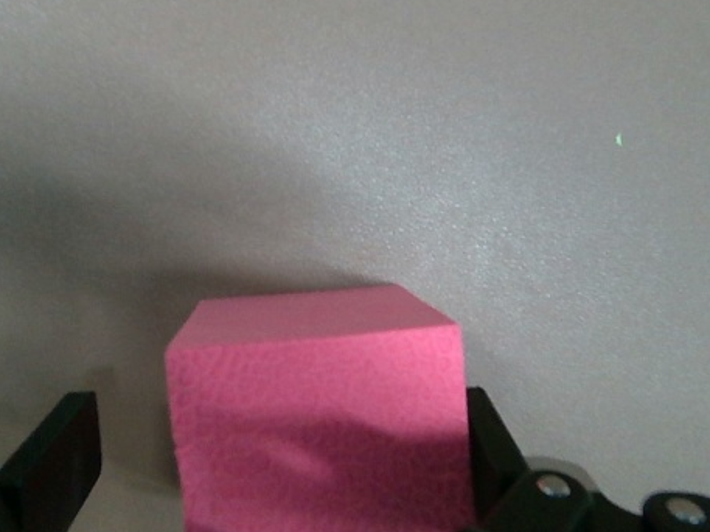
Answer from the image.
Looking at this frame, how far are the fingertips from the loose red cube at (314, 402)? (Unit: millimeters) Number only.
50
